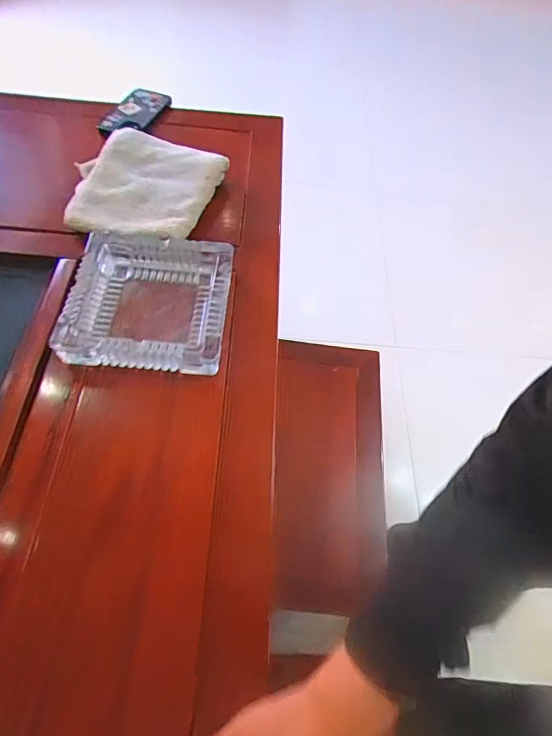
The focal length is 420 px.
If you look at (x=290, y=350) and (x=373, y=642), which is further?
(x=290, y=350)

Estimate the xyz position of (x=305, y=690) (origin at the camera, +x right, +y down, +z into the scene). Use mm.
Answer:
(22, 239, 312)

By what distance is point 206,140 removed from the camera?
78.3 cm

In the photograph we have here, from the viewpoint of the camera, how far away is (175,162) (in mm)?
631

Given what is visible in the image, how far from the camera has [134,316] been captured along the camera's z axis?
1.685 ft

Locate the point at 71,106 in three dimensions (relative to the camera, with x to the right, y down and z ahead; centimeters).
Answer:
(-39.6, -50.8, 81.8)

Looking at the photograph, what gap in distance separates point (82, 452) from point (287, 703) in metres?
0.302

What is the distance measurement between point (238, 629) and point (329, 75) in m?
0.642

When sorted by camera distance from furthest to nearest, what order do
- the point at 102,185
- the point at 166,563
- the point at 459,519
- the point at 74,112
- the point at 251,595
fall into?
the point at 74,112, the point at 102,185, the point at 251,595, the point at 166,563, the point at 459,519

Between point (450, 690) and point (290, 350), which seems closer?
point (450, 690)

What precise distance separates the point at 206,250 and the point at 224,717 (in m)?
0.525

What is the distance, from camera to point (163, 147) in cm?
64.5

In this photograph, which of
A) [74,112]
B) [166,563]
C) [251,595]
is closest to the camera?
[166,563]

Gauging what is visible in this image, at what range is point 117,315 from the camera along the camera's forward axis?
1.706ft

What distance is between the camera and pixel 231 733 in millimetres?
304

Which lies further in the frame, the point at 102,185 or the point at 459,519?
the point at 102,185

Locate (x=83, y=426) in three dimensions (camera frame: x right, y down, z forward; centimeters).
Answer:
(-20.8, 6.4, 45.5)

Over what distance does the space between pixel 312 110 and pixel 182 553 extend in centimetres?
55.6

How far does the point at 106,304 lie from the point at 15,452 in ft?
0.638

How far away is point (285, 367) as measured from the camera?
33.77 inches

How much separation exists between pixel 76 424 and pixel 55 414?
0.024m

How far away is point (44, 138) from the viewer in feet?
2.690

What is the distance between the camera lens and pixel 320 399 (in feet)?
2.822
